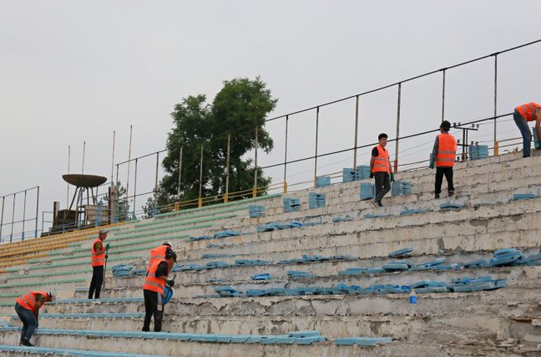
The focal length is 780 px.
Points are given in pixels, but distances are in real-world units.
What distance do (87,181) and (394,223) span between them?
70.2ft

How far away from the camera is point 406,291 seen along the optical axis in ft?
26.6

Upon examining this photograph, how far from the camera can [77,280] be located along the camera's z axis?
17.2m

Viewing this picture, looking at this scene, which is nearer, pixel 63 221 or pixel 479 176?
pixel 479 176

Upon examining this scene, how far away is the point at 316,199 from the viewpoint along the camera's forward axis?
1585 cm

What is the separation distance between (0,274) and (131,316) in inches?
492

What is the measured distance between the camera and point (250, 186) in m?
35.4

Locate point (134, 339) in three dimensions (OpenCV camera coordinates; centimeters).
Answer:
(-175, 207, 1004)

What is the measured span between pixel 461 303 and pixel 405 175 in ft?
29.0

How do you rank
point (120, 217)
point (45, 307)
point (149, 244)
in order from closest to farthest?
point (45, 307)
point (149, 244)
point (120, 217)

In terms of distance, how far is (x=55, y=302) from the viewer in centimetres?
1450

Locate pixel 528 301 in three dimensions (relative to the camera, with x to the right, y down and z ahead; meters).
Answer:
(2.15, 1.02, 6.49)

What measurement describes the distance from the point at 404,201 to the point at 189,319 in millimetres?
4949

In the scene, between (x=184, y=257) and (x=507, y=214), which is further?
(x=184, y=257)

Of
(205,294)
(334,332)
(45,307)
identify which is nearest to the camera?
(334,332)

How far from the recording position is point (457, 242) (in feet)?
30.8

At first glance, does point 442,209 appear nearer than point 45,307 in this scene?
Yes

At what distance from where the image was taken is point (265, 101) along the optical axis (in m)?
38.1

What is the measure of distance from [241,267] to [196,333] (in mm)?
2302

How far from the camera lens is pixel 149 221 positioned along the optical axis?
23331 millimetres

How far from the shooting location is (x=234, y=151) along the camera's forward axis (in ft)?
119

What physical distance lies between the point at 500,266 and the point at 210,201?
25.9 metres

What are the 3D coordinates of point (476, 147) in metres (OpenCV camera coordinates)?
(4.03, -0.60, 15.30)
